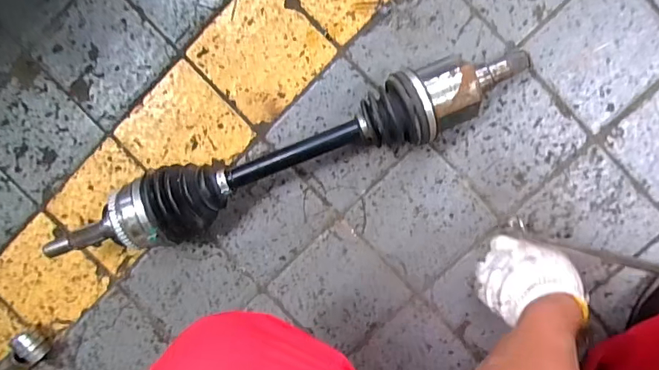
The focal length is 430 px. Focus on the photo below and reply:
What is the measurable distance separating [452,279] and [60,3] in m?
0.64

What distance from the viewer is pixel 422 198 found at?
57.8cm

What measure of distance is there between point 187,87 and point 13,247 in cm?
35.6

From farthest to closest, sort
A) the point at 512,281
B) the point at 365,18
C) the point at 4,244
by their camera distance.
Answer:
the point at 4,244
the point at 365,18
the point at 512,281

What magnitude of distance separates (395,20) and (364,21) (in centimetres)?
4.0

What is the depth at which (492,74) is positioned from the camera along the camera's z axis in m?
0.51

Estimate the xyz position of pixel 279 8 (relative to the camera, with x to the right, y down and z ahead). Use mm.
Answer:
(-65, -229, 561)

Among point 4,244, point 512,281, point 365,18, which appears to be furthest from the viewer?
point 4,244

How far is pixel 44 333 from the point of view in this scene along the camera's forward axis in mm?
643

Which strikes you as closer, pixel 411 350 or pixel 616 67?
pixel 616 67

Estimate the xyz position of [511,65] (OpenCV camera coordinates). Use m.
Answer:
(0.215, -0.141, 0.512)

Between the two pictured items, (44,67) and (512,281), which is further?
(44,67)

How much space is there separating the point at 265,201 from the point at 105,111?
24.7 centimetres

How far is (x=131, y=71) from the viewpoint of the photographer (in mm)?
575

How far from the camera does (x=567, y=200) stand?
56.5cm

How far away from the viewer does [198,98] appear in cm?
58.0

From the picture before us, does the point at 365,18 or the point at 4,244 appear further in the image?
the point at 4,244

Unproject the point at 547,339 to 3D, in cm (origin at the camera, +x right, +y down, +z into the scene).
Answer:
(18.3, 13.0, 36.3)

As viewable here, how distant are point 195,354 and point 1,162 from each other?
1.512 feet

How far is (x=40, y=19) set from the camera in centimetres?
57.3

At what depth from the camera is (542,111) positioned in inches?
21.74

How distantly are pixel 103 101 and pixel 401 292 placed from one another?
0.48 metres

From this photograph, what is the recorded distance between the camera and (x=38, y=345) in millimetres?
637
